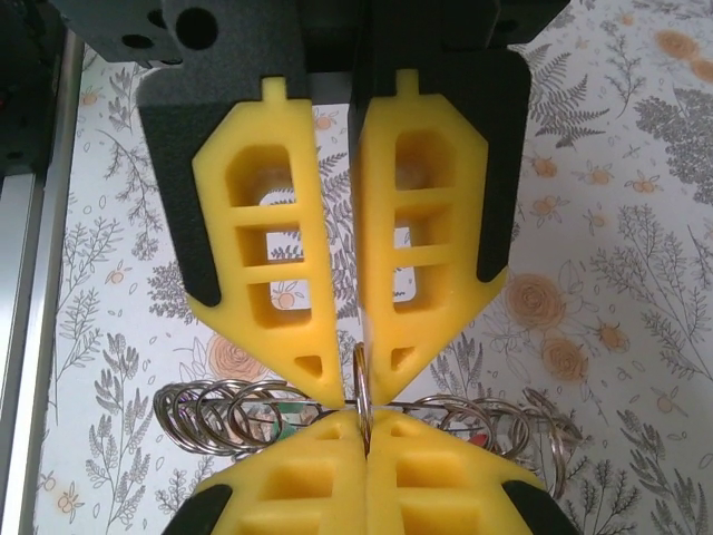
lens-to-spot at [426, 256] distance: 3.2 inches
range the spot at [254, 89] to the spot at [402, 145]: 1.1 inches
sensor-to-spot at [38, 307] distance: 10.9 inches
farther of the spot at [254, 89] and the spot at [84, 382]: The spot at [84, 382]
the spot at [400, 198] distance to camera: 3.0 inches
the spot at [402, 145] z distance from camera: 3.1 inches
